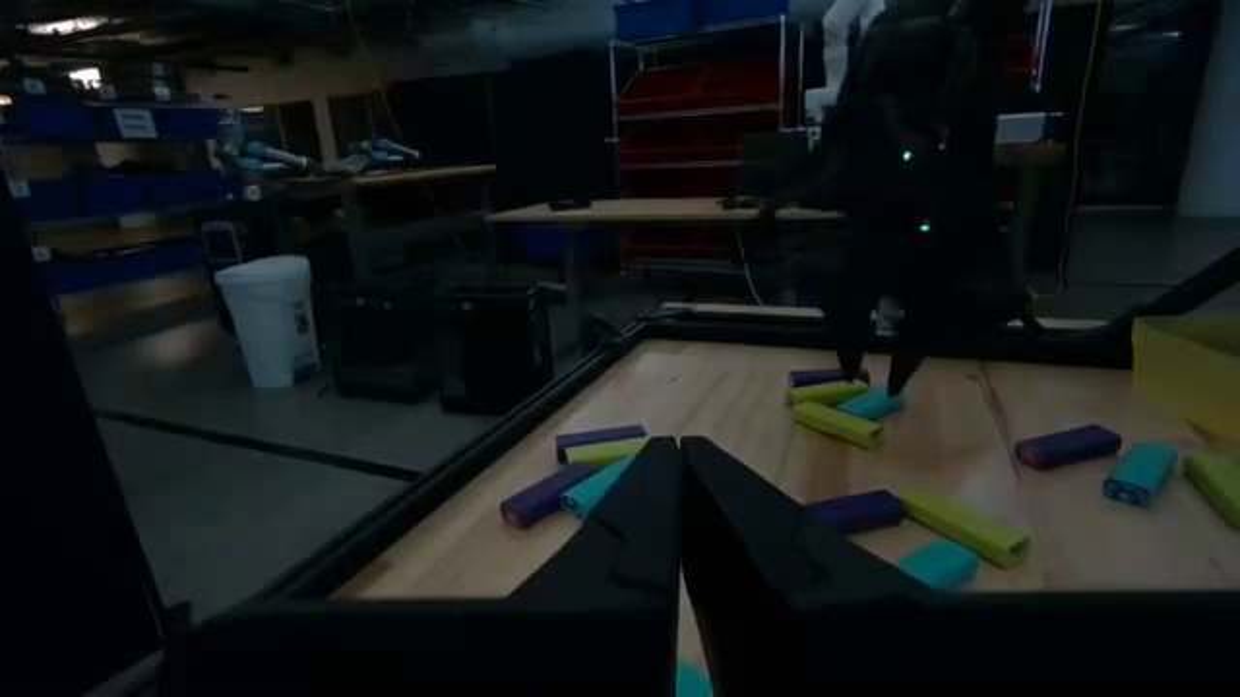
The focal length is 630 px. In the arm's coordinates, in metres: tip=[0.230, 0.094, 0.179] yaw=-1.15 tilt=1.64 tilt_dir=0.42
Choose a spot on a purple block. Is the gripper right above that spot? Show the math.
Purple block: at (531, 504)
Spot straight below the gripper: below the picture
Error right in the picture ≈ -0.083 m
Error up in the picture ≈ 0.288 m
Picture right, in the arm's axes = (cos(yaw), sin(yaw)) = (cos(-1.15), sin(-1.15)) = (0.408, -0.913)
Picture up, in the arm's axes = (-sin(yaw), cos(yaw)) = (0.913, 0.408)
Move = error right × picture right + error up × picture up = -0.083 × (0.408, -0.913) + 0.288 × (0.913, 0.408) = (0.229, 0.193) m
New position = tip + move = (0.230, 0.094) + (0.229, 0.193) = (0.459, 0.287) m
Length of the move = √(0.229² + 0.193²) = 0.299 m
Lined up (within 0.02 m)? 0.299 ≥ 0.02, so no
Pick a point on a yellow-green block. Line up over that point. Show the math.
Yellow-green block: at (1000, 543)
Spot straight below the gripper: below the picture
Error right in the picture ≈ 0.199 m
Error up in the picture ≈ 0.217 m
Picture right, in the arm's axes = (cos(yaw), sin(yaw)) = (cos(-1.15), sin(-1.15)) = (0.408, -0.913)
Picture up, in the arm's axes = (-sin(yaw), cos(yaw)) = (0.913, 0.408)
Move = error right × picture right + error up × picture up = 0.199 × (0.408, -0.913) + 0.217 × (0.913, 0.408) = (0.279, -0.093) m
New position = tip + move = (0.230, 0.094) + (0.279, -0.093) = (0.509, 0.001) m
Length of the move = √(0.279² + (-0.093)²) = 0.294 m
Lined up already (within 0.02 m)? 0.294 ≥ 0.02, so no
